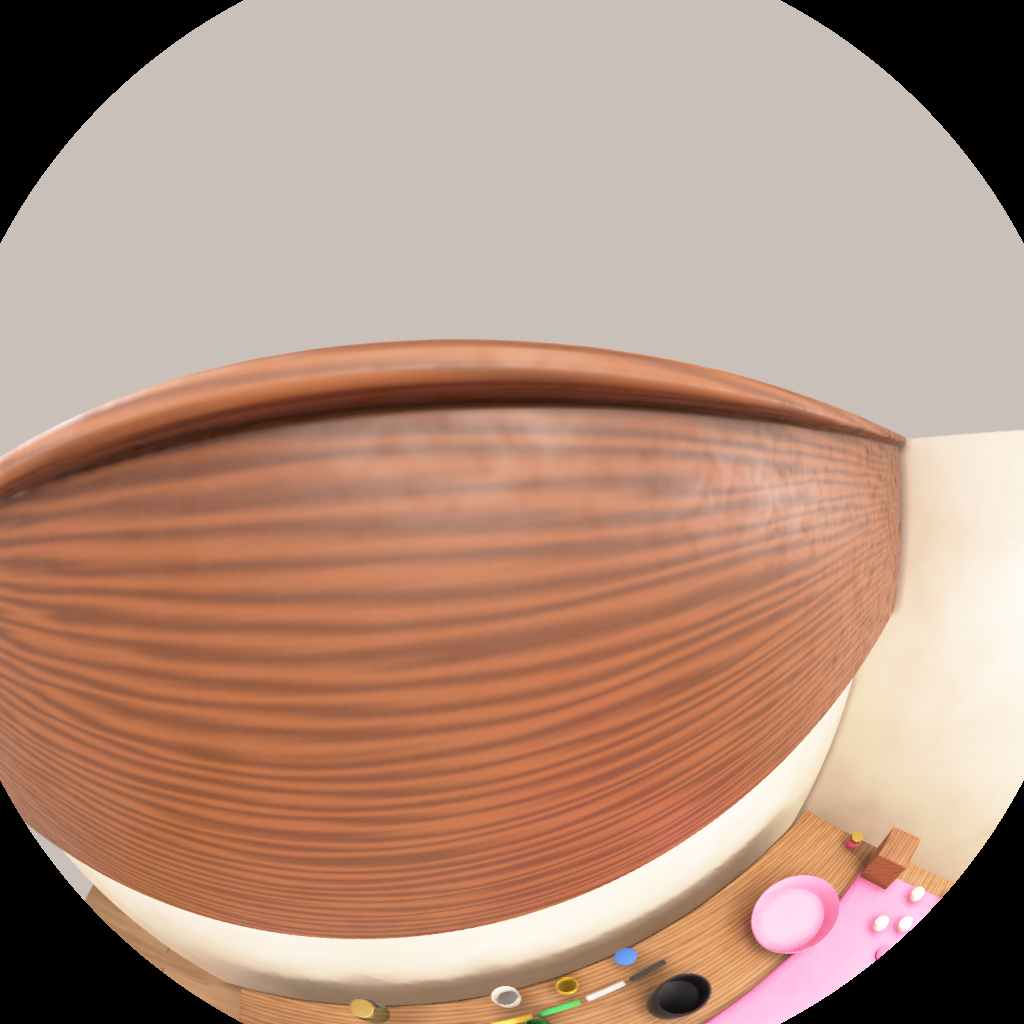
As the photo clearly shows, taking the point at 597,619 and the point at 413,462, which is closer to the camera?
the point at 413,462

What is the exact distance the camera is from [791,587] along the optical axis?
37.4cm

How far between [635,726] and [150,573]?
1.463 ft

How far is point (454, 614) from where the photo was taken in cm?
23.1

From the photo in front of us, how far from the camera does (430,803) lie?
22.4cm

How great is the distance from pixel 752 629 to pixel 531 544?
32.2cm

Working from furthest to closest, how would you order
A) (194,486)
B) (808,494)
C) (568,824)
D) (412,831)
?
1. (808,494)
2. (568,824)
3. (412,831)
4. (194,486)

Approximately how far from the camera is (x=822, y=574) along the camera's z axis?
415 mm

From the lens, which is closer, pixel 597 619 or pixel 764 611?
pixel 597 619

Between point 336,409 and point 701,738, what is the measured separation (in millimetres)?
512

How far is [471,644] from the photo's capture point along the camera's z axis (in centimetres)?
23.5

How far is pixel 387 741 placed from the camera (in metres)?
0.215

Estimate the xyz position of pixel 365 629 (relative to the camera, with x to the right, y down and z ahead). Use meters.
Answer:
(-0.099, 0.079, 0.212)

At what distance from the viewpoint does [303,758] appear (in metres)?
0.192

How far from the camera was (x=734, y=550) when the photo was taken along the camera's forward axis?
32.2 centimetres

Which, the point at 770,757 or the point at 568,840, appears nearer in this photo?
the point at 568,840

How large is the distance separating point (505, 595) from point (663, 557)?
0.483 feet

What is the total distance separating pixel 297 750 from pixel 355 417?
0.258m

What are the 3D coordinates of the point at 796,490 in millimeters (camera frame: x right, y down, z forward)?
(396, -30, 372)

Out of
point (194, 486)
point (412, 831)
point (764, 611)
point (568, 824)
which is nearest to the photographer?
point (194, 486)

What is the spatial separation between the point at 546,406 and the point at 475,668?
20.0 cm

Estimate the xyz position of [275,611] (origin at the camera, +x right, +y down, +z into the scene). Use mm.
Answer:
(-160, 67, 192)

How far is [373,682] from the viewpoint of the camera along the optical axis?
213mm
